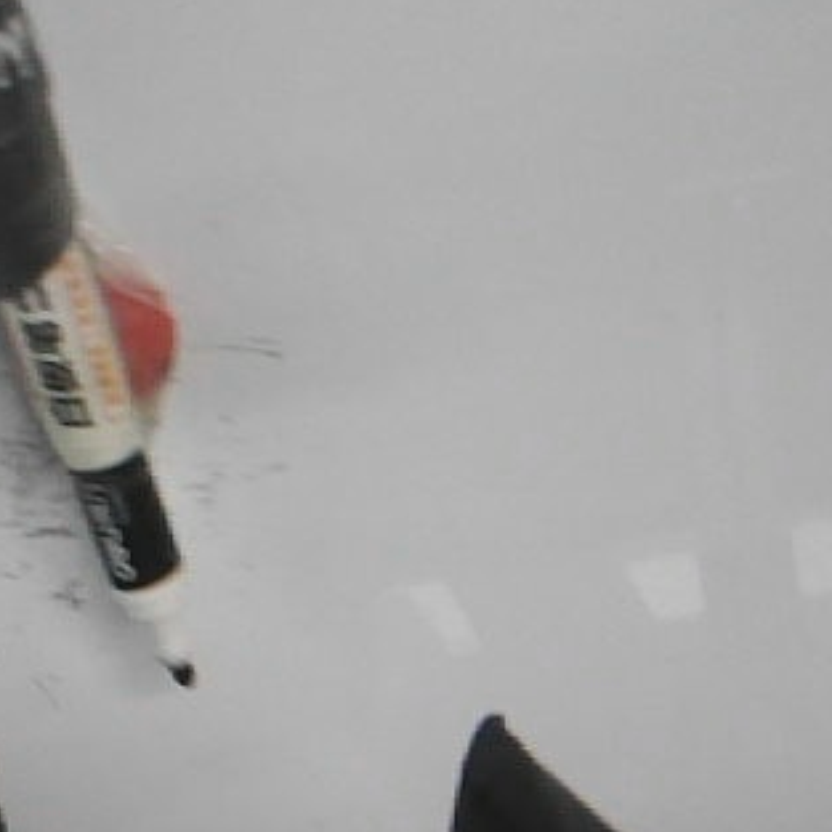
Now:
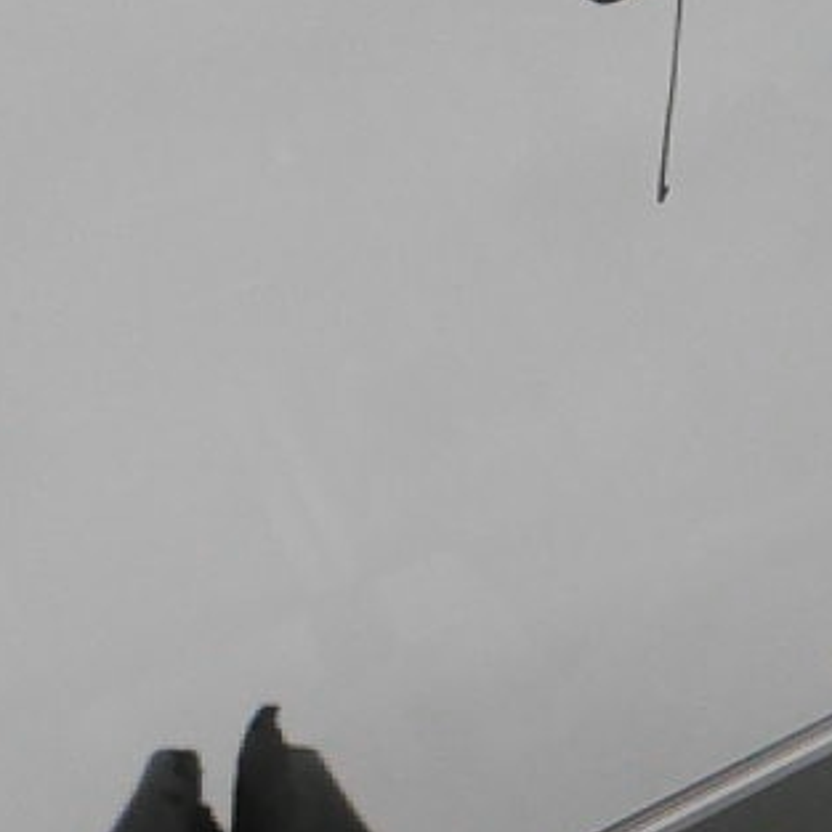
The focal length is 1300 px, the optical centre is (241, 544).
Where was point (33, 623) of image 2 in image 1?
[522, 689]
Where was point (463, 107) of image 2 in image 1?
out of view
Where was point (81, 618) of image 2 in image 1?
[582, 694]
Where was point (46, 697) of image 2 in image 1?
hidden
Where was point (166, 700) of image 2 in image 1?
[648, 805]
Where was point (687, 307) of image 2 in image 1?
out of view
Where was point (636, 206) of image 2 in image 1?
out of view
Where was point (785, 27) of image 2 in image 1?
out of view
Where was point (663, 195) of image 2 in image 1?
out of view
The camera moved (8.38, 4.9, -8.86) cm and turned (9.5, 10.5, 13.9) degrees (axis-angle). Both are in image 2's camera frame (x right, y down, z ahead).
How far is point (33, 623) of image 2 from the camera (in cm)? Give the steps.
Match in image 1: (522, 689)
Lens distortion: small
Corrected for the turn = (522, 689) rotated by (-9.5, -10.5, -13.9) degrees = (338, 861)
Shift in x = 338 − 33 = 305 px
Pixels from centre = 338 − 241 = 97 px
Depth = (focal length × move right − pixels from centre × move ahead) ÷ shift = (1300 × 8.38 − 97 × (-8.86)) ÷ 305 = (10894 − (-859.42)) ÷ 305 = 11753.42 ÷ 305 = 38.5 cm
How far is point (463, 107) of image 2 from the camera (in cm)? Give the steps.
Match in image 1: out of view, so can't triangulate
Depth by eye ≈ 37.7 cm
